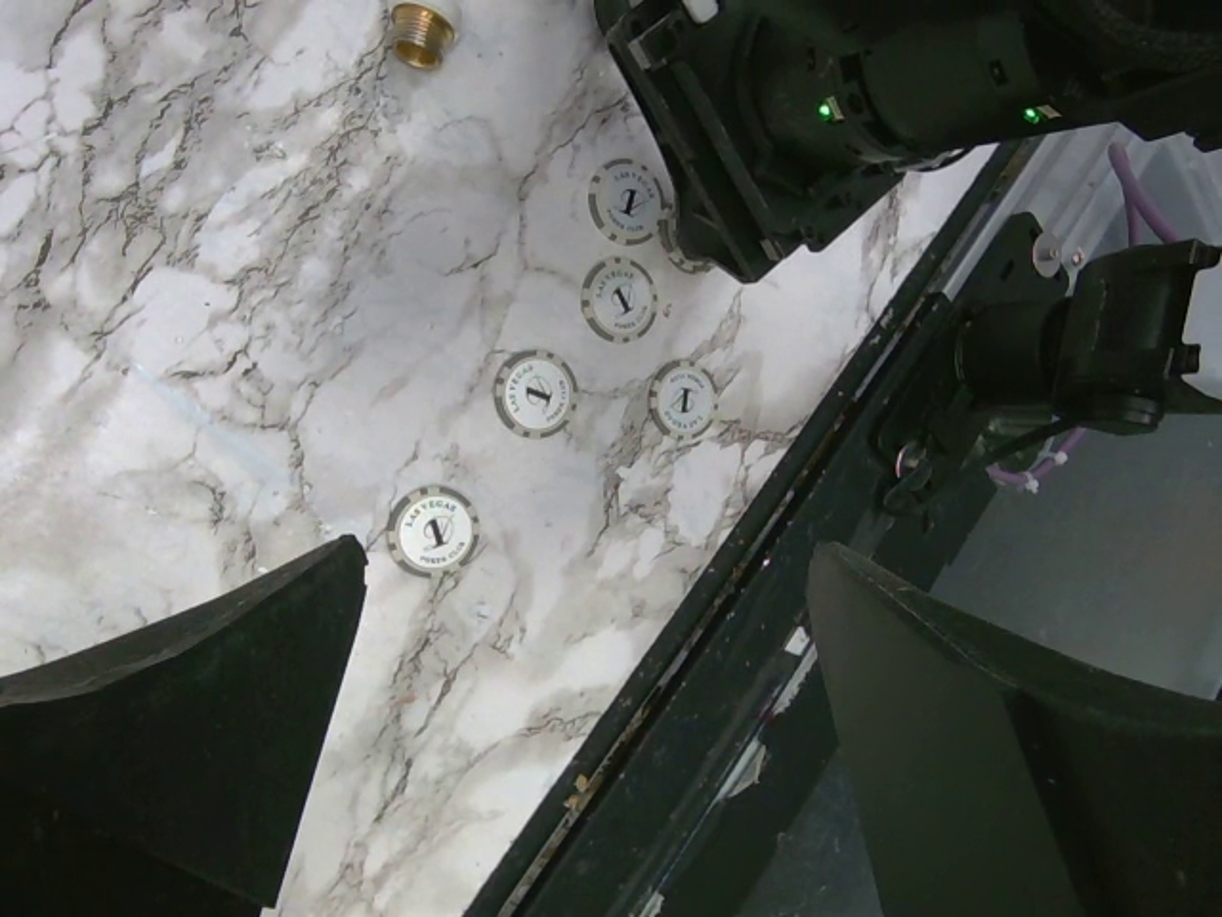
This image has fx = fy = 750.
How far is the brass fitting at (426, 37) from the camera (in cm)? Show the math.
Real size ≈ 2.4 cm
Endpoints: (390, 31), (452, 42)
Size in pixels = √((452 − 390)² + (42 − 31)²) = 63 px
Depth = focal length × real size ÷ size in pixels = 750 × 2.4 ÷ 63 = 28.6 cm
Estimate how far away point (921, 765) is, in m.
0.097
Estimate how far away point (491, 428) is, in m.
0.336
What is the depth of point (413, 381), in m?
0.318
